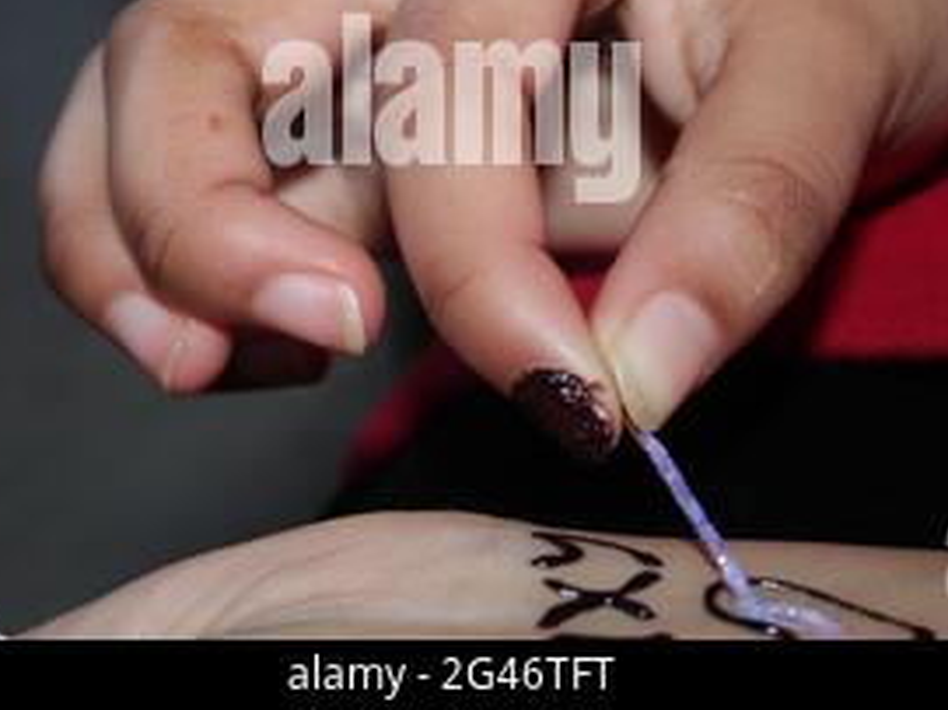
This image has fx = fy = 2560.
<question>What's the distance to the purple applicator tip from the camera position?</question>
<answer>12.6in.</answer>
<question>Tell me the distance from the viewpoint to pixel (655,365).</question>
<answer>12.1in.</answer>
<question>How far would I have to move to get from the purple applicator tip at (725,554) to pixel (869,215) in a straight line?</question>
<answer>3.5in.</answer>
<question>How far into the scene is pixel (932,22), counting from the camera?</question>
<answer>14.3in.</answer>
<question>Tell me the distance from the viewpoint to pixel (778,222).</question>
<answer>12.5in.</answer>
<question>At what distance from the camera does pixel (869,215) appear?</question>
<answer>15.4in.</answer>
